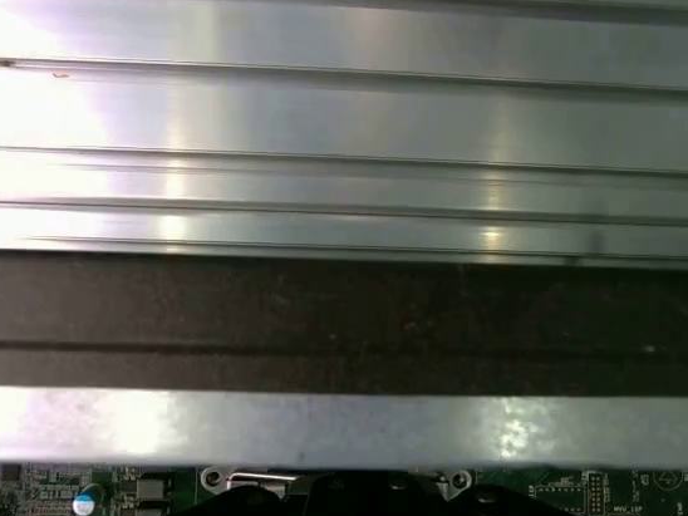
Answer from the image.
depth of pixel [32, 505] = 0.179 meters.
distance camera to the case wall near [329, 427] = 0.044 meters.
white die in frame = No.
